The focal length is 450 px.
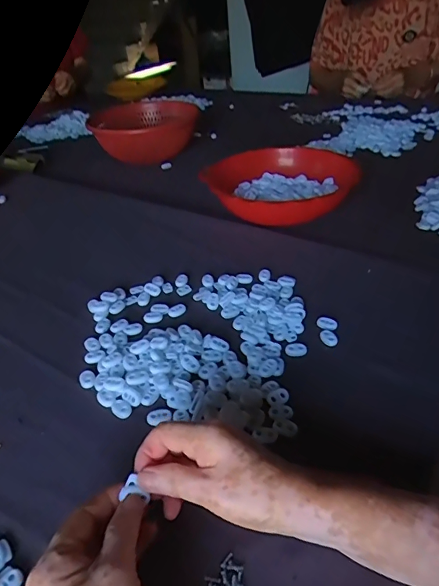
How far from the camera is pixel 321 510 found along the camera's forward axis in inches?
11.03

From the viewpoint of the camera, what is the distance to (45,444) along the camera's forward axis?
0.403 meters

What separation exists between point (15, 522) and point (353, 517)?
252mm

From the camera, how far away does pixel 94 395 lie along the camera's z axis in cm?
44.0

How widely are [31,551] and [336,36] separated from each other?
1.485 metres

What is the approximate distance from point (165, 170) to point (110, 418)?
0.712 m

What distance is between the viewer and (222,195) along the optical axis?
2.258ft

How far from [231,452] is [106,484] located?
136mm

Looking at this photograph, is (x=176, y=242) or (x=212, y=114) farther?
(x=212, y=114)

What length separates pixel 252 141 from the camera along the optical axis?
137.7cm

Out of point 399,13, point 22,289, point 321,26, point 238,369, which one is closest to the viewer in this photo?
point 238,369

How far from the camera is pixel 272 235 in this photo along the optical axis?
0.662 meters

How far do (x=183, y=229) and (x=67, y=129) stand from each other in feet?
2.524

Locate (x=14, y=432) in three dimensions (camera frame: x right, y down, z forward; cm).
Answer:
(-19.2, 13.0, 41.6)

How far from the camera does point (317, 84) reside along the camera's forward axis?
5.127 feet

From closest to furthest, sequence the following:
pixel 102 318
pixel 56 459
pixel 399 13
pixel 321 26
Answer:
pixel 56 459
pixel 102 318
pixel 399 13
pixel 321 26

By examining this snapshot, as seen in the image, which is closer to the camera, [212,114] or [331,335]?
[331,335]

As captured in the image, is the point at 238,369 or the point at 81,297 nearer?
the point at 238,369

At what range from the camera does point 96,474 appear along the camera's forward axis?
374 millimetres

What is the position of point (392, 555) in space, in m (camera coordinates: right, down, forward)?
(0.108, 0.164, 0.278)

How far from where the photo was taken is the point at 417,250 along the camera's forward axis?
0.633 meters

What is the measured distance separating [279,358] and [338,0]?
1178mm

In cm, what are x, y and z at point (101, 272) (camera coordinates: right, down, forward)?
(-16.3, -2.9, 61.8)
